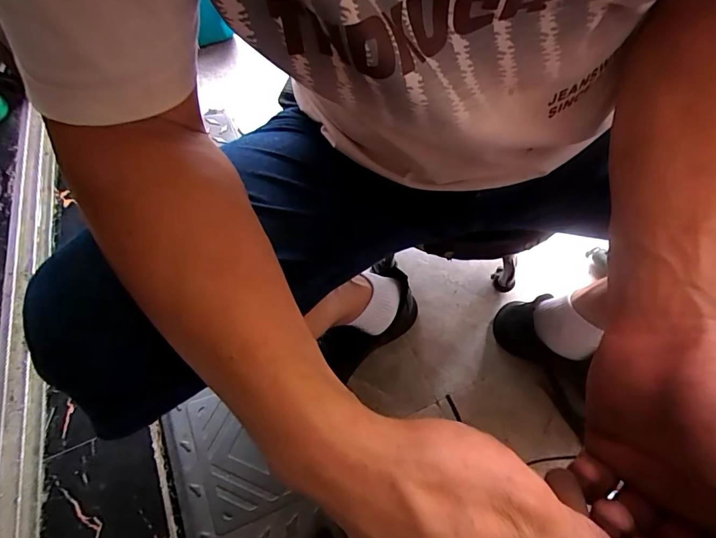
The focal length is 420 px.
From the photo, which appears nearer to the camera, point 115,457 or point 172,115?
point 172,115

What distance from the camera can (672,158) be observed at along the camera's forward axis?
24.4 cm

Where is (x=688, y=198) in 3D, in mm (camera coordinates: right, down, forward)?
(177, -37, 228)

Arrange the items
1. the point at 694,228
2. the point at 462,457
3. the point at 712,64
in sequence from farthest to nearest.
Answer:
the point at 712,64, the point at 694,228, the point at 462,457

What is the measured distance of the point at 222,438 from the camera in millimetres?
581

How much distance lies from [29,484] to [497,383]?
0.669 metres

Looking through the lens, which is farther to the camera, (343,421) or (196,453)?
(196,453)

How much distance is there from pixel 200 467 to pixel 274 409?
1.535 ft

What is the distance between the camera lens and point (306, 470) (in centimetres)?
17.1

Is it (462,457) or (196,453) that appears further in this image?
(196,453)

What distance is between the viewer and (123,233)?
0.221 meters

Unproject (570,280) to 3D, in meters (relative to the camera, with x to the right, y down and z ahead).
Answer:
(0.372, 0.020, 0.738)

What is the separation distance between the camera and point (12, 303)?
2.212 feet

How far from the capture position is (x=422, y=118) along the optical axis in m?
0.281

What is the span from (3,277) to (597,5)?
0.877 meters

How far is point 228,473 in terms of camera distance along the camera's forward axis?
0.559m

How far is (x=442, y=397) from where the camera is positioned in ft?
2.120

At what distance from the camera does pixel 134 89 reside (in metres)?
0.233

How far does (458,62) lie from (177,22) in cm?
17.4

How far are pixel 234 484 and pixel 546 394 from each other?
18.35 inches

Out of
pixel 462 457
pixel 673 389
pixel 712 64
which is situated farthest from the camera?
pixel 712 64

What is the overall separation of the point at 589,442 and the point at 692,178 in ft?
0.525

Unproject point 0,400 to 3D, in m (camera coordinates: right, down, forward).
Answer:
(-0.518, 0.192, 0.601)
